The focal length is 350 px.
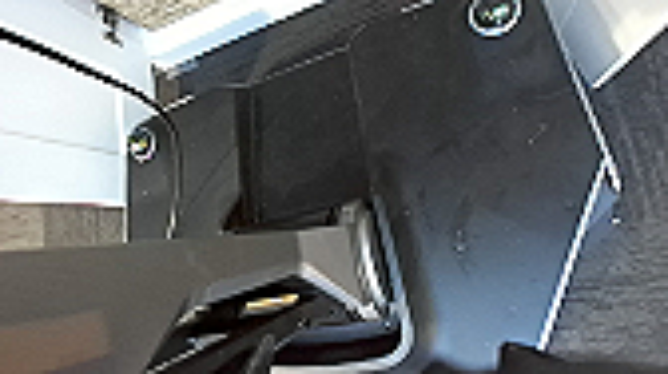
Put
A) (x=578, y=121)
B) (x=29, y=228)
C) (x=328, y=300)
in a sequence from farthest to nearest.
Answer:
(x=29, y=228)
(x=578, y=121)
(x=328, y=300)

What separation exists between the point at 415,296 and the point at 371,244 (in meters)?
0.091

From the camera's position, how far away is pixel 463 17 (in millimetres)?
416

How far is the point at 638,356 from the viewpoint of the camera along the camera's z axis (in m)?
0.555

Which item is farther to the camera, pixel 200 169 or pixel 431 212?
pixel 200 169

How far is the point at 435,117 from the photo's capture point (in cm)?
41.0

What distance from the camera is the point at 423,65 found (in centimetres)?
42.8

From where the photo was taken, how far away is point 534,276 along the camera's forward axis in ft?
1.128

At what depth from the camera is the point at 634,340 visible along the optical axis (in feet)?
1.840

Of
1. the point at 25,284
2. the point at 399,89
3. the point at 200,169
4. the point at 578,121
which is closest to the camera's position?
the point at 25,284

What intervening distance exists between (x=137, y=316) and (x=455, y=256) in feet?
1.071

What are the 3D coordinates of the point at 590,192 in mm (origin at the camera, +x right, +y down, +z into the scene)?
(262, 3, 340)

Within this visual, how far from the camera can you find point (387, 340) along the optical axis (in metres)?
0.397

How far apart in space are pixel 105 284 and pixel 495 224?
35.6cm

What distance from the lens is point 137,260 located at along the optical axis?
0.126 meters

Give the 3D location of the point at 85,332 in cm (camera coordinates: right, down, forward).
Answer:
(-7.2, 4.3, 10.4)

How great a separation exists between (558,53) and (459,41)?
105mm

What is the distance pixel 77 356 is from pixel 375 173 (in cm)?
35.6

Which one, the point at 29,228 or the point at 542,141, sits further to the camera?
the point at 29,228

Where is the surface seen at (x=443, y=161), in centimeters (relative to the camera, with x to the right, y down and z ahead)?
(13.6, -3.3, 39.7)

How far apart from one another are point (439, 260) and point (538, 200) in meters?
0.118

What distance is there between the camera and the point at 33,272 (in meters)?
0.098
